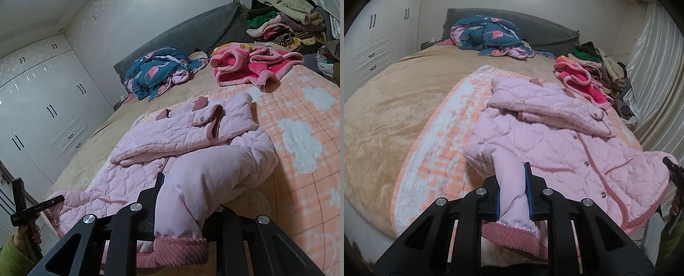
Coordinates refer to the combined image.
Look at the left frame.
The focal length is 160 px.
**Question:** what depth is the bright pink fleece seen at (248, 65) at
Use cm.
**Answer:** 61.6 centimeters

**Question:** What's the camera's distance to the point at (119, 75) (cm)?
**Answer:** 233.9 centimeters

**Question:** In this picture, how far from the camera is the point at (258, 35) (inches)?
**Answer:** 45.4 inches

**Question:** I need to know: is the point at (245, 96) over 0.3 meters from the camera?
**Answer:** yes

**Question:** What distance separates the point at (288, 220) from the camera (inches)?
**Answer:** 6.2 inches

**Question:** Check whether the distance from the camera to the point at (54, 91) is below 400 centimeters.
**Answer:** yes

